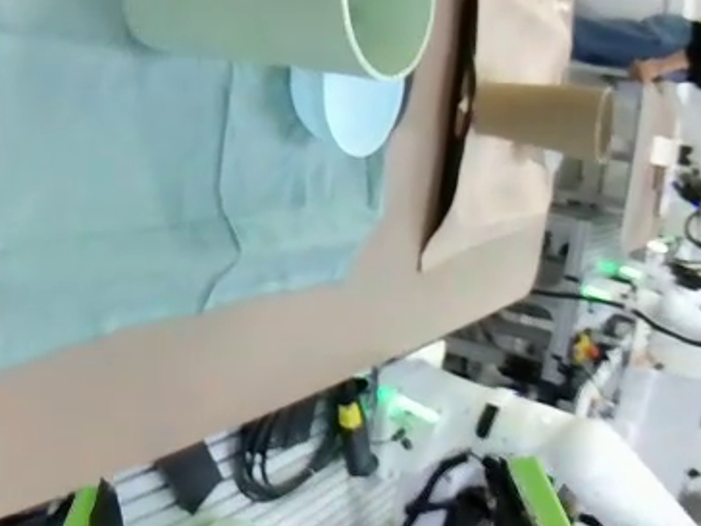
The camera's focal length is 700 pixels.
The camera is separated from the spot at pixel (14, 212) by 34 centimeters.
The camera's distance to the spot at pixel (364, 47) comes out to 34 centimeters.
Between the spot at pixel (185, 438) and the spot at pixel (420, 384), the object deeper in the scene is the spot at pixel (420, 384).
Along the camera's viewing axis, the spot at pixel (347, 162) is 59 centimeters out.
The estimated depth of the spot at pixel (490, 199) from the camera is 90 centimeters.
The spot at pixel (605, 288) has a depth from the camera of 251 centimeters.
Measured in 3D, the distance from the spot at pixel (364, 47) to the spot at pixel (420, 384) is 87 centimeters.
